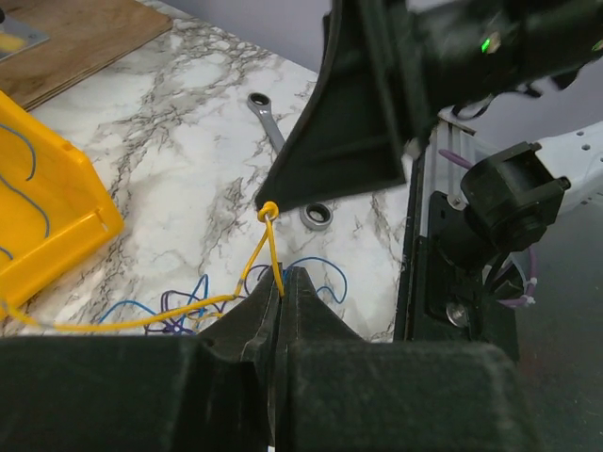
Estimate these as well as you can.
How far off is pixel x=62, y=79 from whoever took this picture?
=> Roughly 41.1 cm
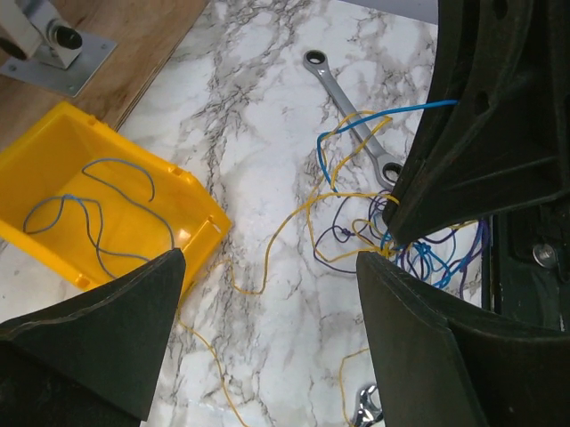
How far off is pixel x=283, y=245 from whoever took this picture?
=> Roughly 36.5 cm
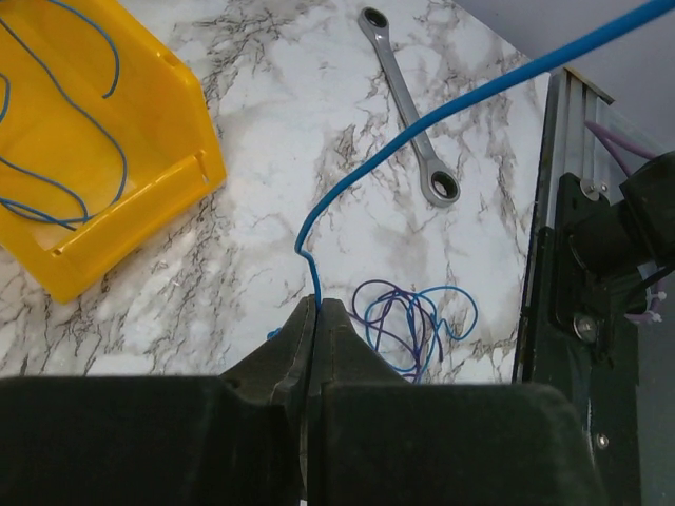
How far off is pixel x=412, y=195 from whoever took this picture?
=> Roughly 36.5 cm
